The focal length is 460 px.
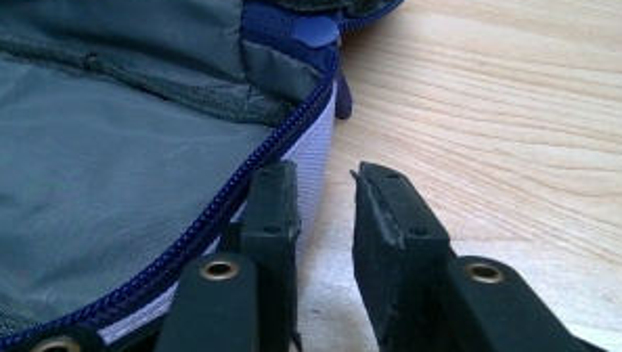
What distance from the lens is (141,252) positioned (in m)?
0.107

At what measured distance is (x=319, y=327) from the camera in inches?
4.70

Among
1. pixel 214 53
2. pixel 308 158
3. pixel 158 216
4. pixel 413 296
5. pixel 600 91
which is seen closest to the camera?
pixel 413 296

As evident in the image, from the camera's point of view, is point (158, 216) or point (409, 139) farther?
point (409, 139)

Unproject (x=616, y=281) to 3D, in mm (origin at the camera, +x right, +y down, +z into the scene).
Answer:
(83, 29, 127)

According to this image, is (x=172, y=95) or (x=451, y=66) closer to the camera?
(x=172, y=95)

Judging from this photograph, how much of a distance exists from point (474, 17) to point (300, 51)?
101 millimetres

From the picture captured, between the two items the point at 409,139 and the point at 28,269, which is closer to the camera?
the point at 28,269

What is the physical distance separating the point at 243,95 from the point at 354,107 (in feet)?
0.133

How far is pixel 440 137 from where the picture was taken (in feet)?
0.516

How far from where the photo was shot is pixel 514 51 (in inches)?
7.20

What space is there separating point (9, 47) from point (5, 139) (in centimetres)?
4.8

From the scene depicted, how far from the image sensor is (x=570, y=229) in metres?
0.137

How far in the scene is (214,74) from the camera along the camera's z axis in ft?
0.502

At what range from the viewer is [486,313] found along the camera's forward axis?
2.44 inches

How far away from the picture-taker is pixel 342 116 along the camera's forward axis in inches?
6.29

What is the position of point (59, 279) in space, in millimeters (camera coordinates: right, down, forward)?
(-58, 24, 101)

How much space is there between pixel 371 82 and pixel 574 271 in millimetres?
91

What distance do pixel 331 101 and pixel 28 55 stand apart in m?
0.133

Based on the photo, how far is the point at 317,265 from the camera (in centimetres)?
13.0

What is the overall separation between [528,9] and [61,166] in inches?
7.60

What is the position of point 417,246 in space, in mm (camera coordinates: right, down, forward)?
(17, 11, 73)

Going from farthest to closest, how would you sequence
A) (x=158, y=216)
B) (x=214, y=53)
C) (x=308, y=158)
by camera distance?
(x=214, y=53), (x=158, y=216), (x=308, y=158)
